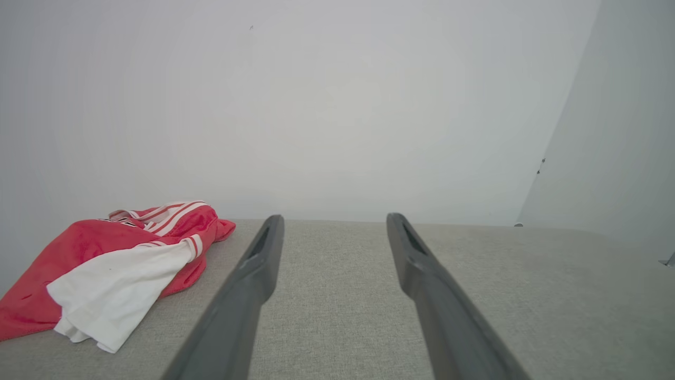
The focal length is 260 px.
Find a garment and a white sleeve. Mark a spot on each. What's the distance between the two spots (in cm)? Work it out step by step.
Garment: at (85, 292), depth ≈ 23.8 cm
White sleeve: at (106, 293), depth ≈ 24.2 cm
Difference in the image plane ≈ 1.9 cm
Depth difference = 24.2 − 23.8 = 0.4 cm
Distance = √(difference in the image plane² + depth difference²) = √(1.9² + 0.4²) = 1.9 cm
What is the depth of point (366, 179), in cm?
64.3
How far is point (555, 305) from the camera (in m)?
0.30
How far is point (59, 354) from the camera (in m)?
0.23
